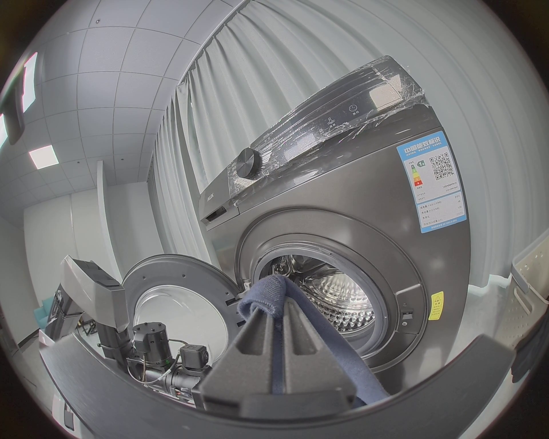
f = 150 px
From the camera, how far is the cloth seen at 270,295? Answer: 77 mm
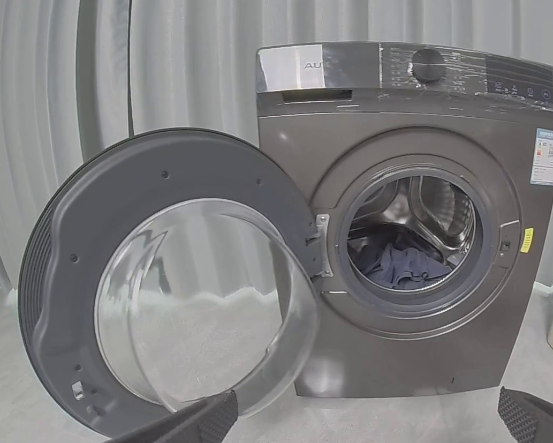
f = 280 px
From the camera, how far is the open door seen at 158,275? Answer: 326 mm
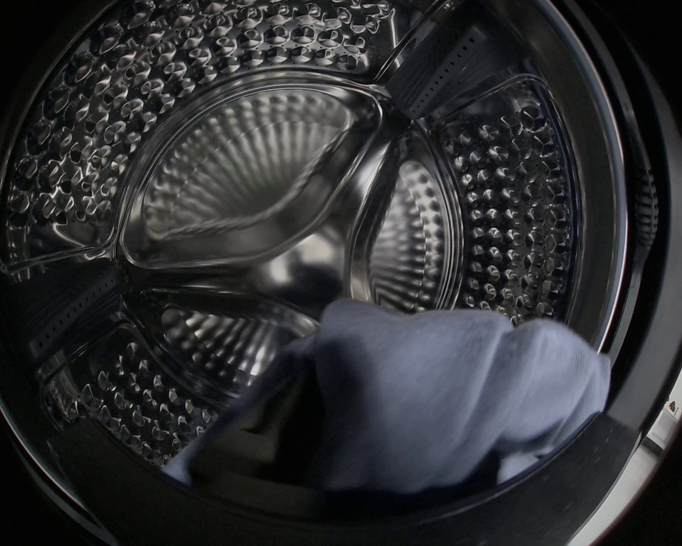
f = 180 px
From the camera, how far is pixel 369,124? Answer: 195 mm
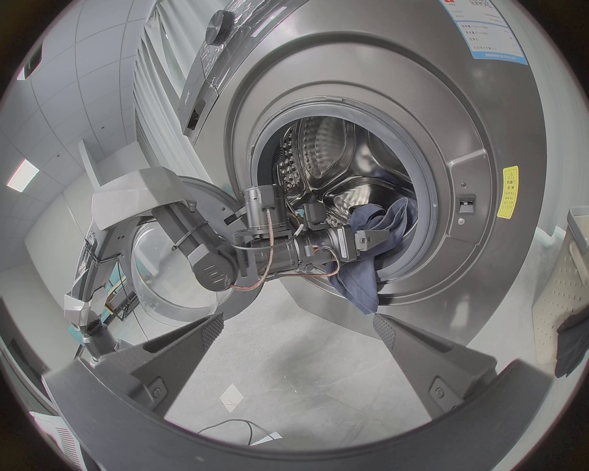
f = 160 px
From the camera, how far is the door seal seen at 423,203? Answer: 144 mm
